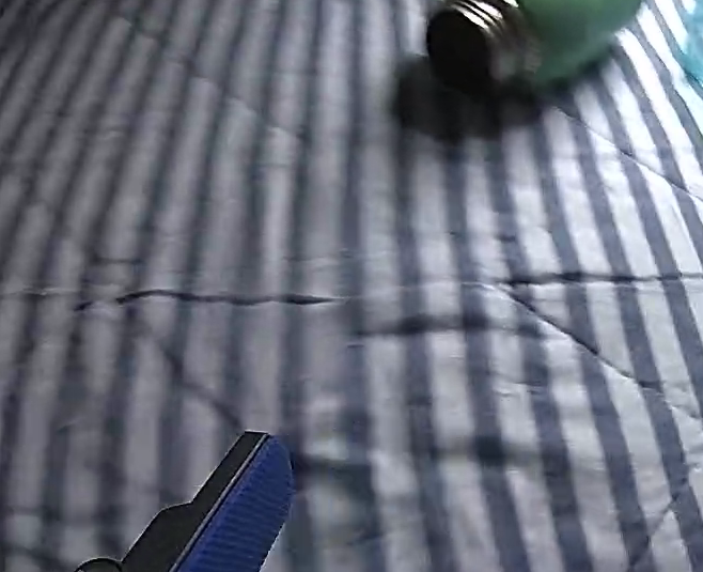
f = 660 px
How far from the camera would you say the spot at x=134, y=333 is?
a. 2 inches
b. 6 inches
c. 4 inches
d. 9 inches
d

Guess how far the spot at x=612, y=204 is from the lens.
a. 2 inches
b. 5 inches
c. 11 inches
c

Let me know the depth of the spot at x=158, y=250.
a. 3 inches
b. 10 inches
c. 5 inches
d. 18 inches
b

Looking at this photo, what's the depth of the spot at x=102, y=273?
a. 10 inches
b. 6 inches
a

